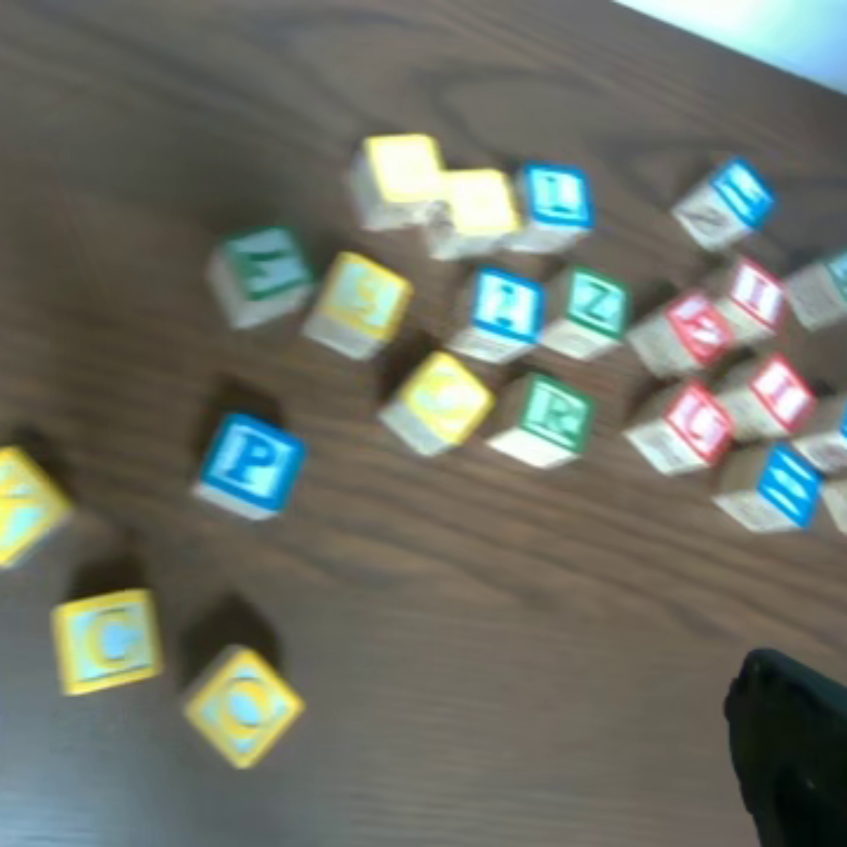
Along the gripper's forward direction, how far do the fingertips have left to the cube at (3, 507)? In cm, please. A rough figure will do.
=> 15 centimetres forward.
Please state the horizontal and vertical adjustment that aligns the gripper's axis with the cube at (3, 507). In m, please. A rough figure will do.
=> Move 0.12 metres left and 0.07 metres down.
